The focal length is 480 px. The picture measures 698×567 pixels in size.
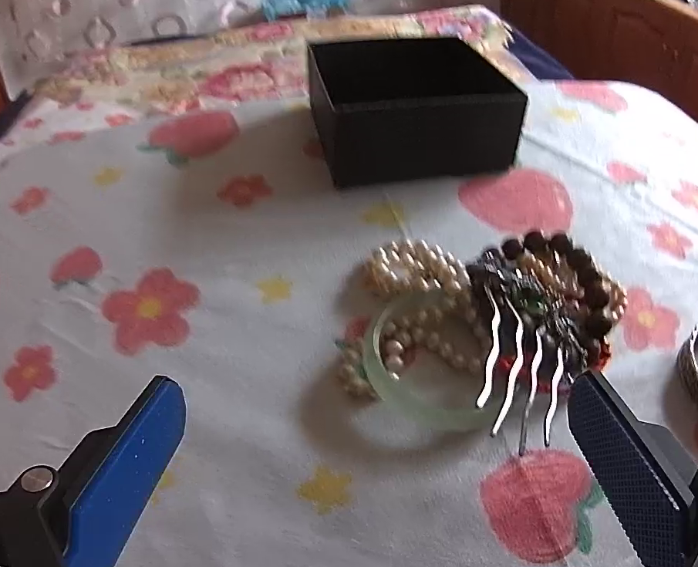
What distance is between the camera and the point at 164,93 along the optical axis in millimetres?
1036

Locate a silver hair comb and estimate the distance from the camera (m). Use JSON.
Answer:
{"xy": [517, 367], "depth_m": 0.187}

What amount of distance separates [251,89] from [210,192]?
85.1 cm

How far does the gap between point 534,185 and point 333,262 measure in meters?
0.15

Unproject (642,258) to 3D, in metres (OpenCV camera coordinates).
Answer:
(0.176, -0.012, 0.247)

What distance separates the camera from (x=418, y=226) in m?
0.27

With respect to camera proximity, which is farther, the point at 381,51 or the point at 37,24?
the point at 37,24

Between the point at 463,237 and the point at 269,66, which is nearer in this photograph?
the point at 463,237

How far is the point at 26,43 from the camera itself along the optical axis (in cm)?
159.6

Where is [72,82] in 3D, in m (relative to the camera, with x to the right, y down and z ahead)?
(-0.751, -0.514, 1.029)

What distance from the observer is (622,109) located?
0.38m

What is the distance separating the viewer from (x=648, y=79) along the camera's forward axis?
1.27 m

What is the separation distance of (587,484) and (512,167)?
217 millimetres

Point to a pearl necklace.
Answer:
[416,271]

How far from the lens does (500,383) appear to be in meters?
0.20

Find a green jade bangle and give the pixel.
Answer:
[413, 404]

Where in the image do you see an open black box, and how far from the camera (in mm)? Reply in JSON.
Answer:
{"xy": [416, 106], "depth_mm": 257}

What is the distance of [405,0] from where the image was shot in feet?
6.23

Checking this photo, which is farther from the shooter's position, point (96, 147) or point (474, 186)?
point (96, 147)

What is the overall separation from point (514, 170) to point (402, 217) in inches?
3.84

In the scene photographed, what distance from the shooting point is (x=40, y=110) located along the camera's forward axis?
0.90 metres
